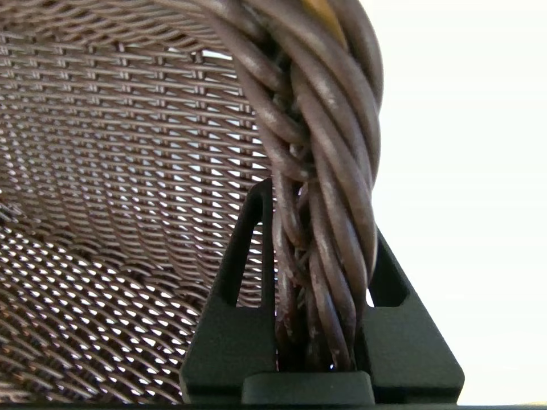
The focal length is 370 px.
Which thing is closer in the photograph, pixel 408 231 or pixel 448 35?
pixel 448 35

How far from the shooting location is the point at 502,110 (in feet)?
0.826

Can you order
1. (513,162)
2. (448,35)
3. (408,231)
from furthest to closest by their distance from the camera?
(408,231) → (513,162) → (448,35)

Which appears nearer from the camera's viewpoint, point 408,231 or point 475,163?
point 475,163

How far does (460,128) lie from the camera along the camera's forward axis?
0.856 feet

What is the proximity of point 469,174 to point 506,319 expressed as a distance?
137 millimetres

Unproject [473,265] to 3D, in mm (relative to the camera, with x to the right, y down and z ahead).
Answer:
(162, 49, 300)

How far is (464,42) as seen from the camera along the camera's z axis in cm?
24.0

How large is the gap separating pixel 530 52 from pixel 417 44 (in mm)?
68

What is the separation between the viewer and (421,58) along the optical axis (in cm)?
24.8

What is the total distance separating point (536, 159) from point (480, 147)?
0.038 metres

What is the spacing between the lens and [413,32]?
0.242 m

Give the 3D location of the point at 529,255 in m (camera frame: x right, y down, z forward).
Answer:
(0.198, 0.040, 0.289)

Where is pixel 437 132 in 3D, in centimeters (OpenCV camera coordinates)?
(11.7, -5.1, 26.4)

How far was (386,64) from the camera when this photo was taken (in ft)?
0.828

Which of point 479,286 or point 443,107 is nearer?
point 443,107

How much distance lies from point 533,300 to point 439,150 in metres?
0.153

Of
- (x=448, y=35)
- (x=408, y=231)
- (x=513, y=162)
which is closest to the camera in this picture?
(x=448, y=35)

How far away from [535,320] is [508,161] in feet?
0.473

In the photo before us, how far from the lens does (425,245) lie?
30.0cm

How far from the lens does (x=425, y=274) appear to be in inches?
12.21

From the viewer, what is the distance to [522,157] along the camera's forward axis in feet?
0.857

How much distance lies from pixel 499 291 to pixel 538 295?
0.096ft
